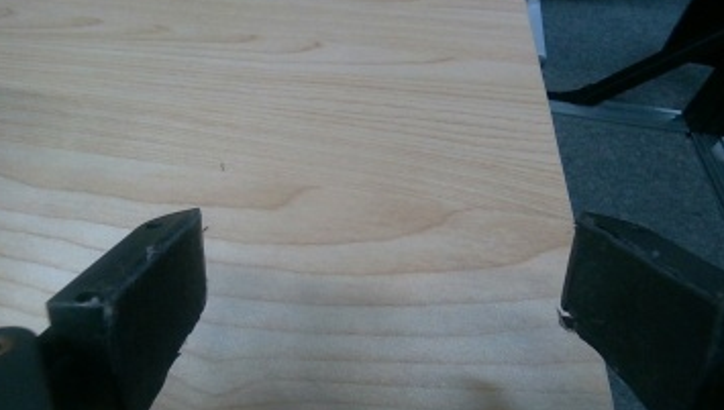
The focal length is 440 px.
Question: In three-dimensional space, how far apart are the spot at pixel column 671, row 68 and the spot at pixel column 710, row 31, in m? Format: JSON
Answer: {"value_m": 0.100}

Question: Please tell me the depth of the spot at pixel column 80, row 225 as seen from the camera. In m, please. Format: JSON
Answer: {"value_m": 0.142}

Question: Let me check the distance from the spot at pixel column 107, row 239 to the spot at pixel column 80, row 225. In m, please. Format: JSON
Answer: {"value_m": 0.012}

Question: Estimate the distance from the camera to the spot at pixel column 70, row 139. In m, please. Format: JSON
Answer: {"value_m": 0.168}

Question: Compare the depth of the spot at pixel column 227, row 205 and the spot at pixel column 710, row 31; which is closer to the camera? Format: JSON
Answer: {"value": "spot at pixel column 227, row 205"}

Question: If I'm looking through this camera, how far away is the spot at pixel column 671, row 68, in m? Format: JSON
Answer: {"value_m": 1.136}

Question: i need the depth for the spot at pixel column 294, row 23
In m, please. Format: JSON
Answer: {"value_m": 0.239}

